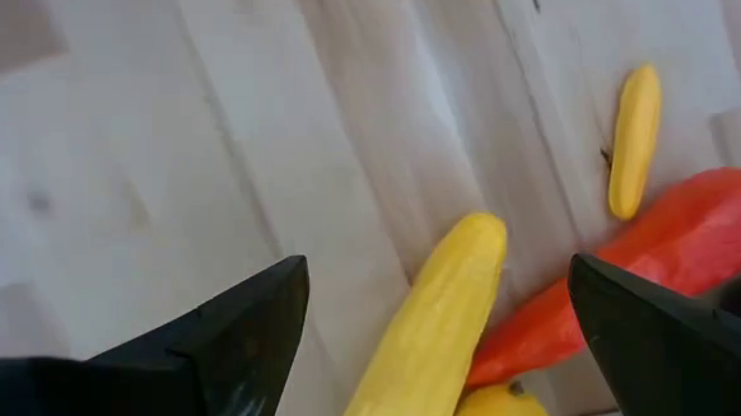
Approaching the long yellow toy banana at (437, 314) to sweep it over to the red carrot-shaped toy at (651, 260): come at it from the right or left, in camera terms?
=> Left.
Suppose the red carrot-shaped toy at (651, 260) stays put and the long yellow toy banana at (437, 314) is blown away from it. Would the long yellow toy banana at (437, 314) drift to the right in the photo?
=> No.
